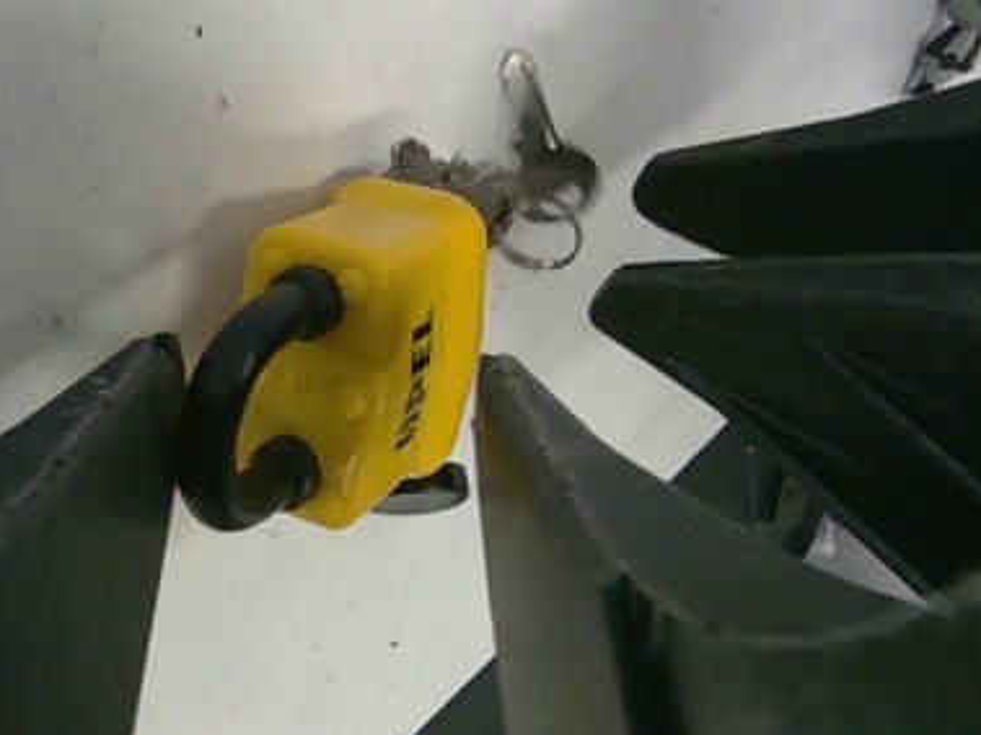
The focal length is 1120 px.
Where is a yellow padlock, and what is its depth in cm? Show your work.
Location: (332, 376)
Opposite edges: (314, 522), (356, 183)
Span in the image = √((356 - 314)² + (522 - 183)²) = 342 px
Physical span ≈ 5.2 cm
Depth = focal length × physical span / span in the image = 1120 × 5.2 / 342 = 17.0 cm
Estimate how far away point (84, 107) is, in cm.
15.0
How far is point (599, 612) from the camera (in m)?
0.070
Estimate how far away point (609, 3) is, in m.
0.236
